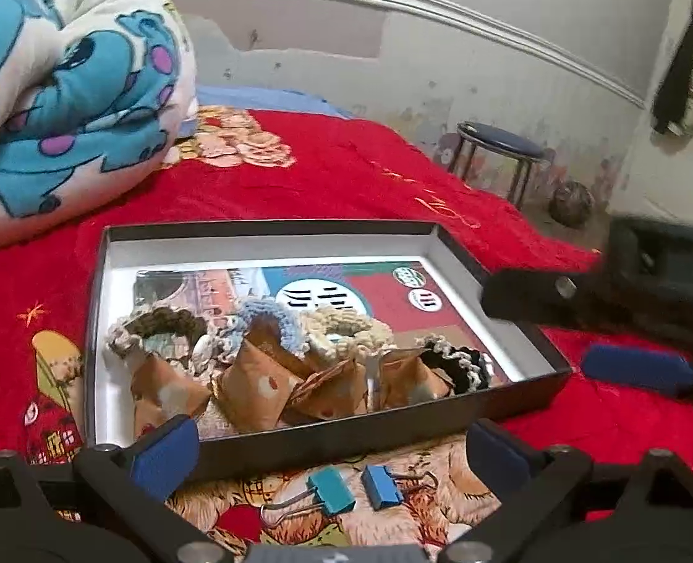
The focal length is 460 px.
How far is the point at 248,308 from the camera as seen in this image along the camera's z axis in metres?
0.315

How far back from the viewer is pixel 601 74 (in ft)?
6.515

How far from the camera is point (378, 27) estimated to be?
4.313 ft

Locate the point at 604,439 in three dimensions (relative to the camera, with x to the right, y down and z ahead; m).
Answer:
(0.199, 0.118, 0.298)

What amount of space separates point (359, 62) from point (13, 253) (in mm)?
1266

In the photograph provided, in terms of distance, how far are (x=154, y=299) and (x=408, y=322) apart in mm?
202

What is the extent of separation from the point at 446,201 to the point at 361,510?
19.05 inches

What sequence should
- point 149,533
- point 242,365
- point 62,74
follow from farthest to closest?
point 62,74 > point 242,365 > point 149,533

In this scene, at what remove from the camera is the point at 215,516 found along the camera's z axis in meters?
0.212

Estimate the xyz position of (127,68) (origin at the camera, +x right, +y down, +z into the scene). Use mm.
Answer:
(-219, -218, 391)

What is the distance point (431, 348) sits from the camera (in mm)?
296

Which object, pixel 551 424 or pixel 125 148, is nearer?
pixel 551 424

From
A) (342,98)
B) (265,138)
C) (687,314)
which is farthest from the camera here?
(342,98)

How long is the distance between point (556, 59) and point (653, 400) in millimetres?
1937

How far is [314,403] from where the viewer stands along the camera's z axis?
26.1 centimetres

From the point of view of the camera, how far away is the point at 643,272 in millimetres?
88

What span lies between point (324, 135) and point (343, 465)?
0.629 meters

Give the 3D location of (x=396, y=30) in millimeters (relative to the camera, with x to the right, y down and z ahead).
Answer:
(167, -829, 1352)

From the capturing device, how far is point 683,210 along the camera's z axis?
2.261m

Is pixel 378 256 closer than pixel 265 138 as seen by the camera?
Yes

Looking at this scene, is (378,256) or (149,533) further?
(378,256)

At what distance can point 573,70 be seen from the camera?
1.870m

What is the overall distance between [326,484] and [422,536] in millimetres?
61
